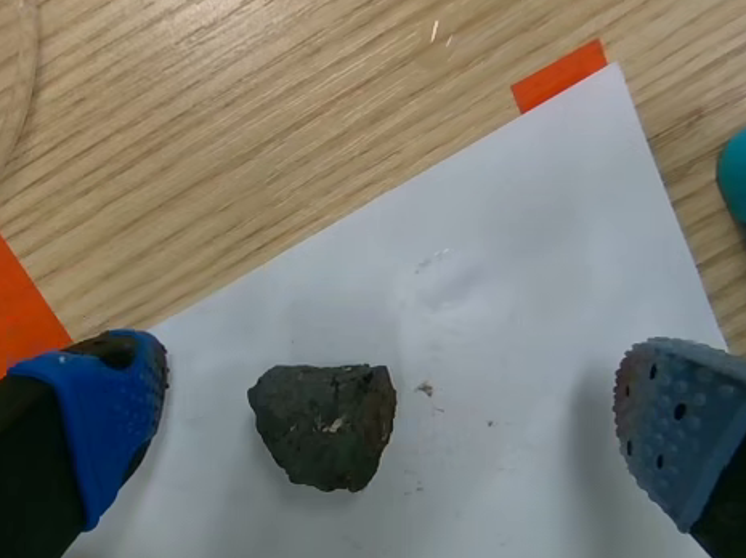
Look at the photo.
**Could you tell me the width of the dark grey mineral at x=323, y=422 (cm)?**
2.5

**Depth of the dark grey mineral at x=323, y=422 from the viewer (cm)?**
10.8

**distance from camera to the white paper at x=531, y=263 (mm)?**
124

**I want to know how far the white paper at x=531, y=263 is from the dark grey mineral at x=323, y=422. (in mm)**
53

